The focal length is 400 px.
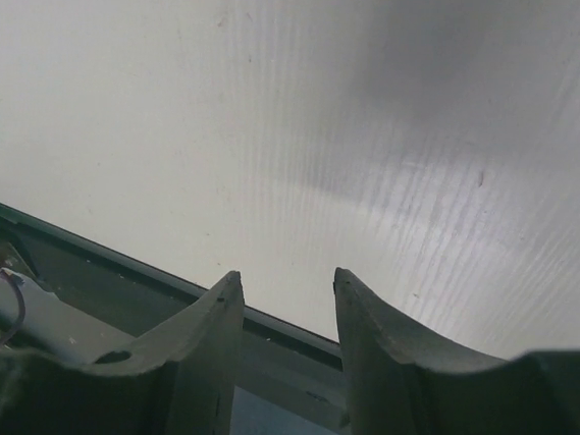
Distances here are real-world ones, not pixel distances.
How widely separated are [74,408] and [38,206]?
360 mm

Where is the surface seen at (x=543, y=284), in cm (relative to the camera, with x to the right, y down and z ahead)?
(11.2, 3.0, 17.3)

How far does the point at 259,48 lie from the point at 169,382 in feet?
0.432

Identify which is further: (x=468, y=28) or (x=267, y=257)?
(x=267, y=257)

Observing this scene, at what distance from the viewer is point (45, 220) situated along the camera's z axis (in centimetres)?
35.8

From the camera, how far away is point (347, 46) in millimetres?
142

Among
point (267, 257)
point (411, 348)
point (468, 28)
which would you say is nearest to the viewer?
point (411, 348)

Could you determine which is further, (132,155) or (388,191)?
(132,155)

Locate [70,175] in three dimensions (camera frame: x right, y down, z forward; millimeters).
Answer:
(-157, -30, 284)

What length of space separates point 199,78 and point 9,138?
7.58 inches

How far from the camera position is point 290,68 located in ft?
0.515

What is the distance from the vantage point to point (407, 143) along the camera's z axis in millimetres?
156

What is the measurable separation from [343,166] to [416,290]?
8.3 cm

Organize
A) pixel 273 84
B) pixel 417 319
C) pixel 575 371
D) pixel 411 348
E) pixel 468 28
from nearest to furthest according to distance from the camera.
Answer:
1. pixel 575 371
2. pixel 411 348
3. pixel 468 28
4. pixel 273 84
5. pixel 417 319

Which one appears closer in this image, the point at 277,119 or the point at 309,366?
the point at 277,119

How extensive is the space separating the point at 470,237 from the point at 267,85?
10.9 cm

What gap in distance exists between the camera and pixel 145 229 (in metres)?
0.290

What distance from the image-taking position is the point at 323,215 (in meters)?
0.203

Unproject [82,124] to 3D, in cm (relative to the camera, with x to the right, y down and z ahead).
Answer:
(-12.4, -5.5, 23.8)

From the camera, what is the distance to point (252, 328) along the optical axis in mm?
324

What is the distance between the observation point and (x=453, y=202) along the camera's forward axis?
0.165 meters

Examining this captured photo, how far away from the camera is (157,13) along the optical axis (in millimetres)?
166
